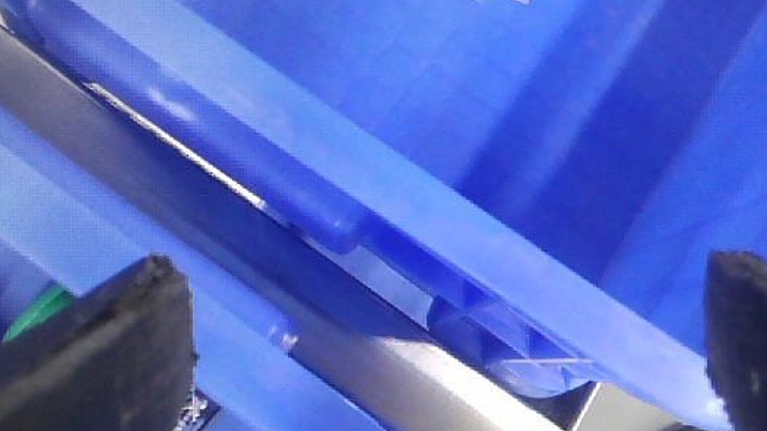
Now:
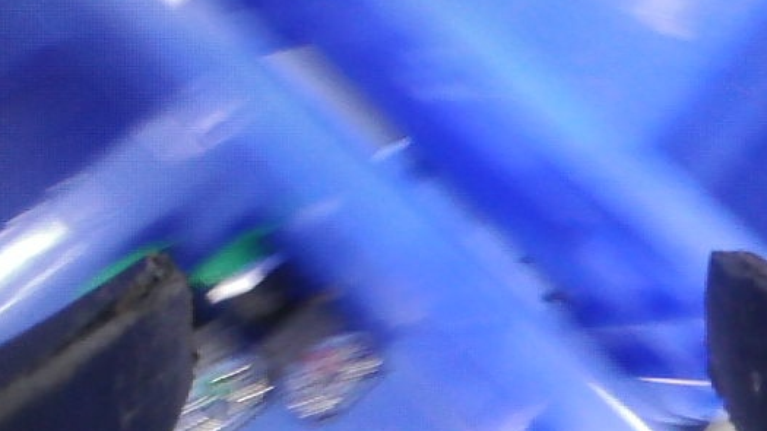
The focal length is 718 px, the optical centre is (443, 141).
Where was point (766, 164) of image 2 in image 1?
[595, 112]
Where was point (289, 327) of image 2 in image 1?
hidden
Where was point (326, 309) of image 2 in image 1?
hidden
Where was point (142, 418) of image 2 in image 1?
on the gripper
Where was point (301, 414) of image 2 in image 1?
out of view
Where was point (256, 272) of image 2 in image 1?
hidden
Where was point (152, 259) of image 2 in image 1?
on the gripper
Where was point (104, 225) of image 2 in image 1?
out of view
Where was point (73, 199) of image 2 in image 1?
out of view
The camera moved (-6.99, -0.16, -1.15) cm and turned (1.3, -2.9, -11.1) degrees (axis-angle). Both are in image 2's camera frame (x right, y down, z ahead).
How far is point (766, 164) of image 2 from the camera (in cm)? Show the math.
Same point in image 1: (595, 112)
Lens distortion: small
Corrected for the turn = (595, 112) rotated by (-1.3, 2.9, 11.1) degrees = (634, 162)
Shift in x = 634 − 766 = -132 px
Pixels from centre = 634 − 443 = 191 px
Depth = (focal length × move right − pixels from centre × move ahead) / shift = (718 × (-6.99) − 191 × (-1.15)) / (-132) = (-5018.82 − (-219.65)) / (-132) = -4799.17 / (-132) = 36.4 cm
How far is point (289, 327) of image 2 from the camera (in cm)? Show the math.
Same point in image 1: hidden, so can't triangulate
Depth by eye ≈ 27.4 cm
